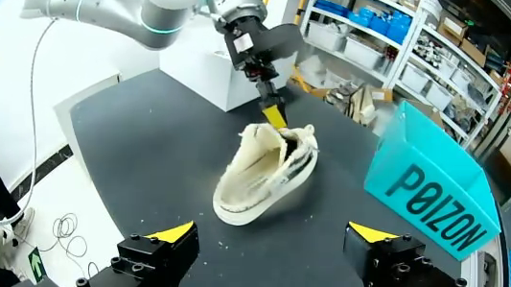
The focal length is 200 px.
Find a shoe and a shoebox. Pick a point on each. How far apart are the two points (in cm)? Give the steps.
Shoe: at (253, 179), depth ≈ 34.2 cm
Shoebox: at (435, 197), depth ≈ 31.6 cm
Gap across the image ≈ 37.9 cm
Depth gap = 34.2 - 31.6 = 2.6 cm
Distance = sqrt(gap across the image^2 + depth gap^2) = sqrt(37.9^2 + 2.6^2) = 38.0 cm
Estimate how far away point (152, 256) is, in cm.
5.9
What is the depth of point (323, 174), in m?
0.435
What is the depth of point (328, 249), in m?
0.310
